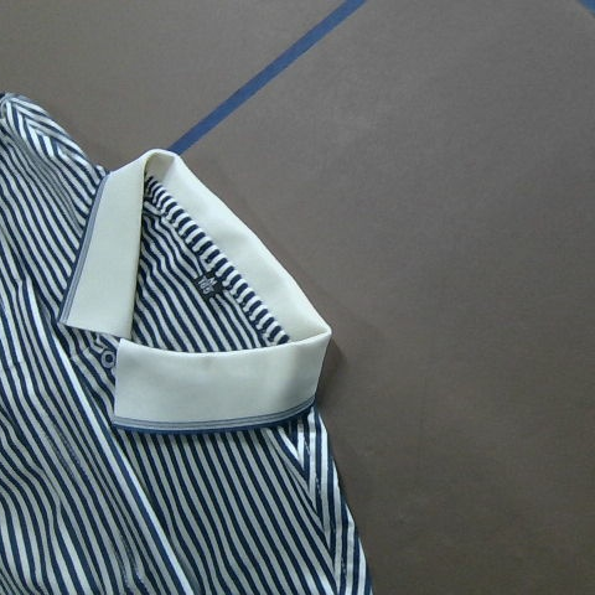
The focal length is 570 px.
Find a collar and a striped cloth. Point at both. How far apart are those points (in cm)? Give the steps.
Collar: pixel (169, 391), depth ≈ 30.9 cm
Striped cloth: pixel (97, 505), depth ≈ 30.2 cm
Offset across the image ≈ 6.9 cm
Depth offset = 30.9 - 30.2 = 0.7 cm
Straight-line distance = √(offset across the image² + depth offset²) = √(6.9² + 0.7²) = 6.9 cm
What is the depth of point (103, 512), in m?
0.301
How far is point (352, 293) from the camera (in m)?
0.312
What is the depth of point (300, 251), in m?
0.324
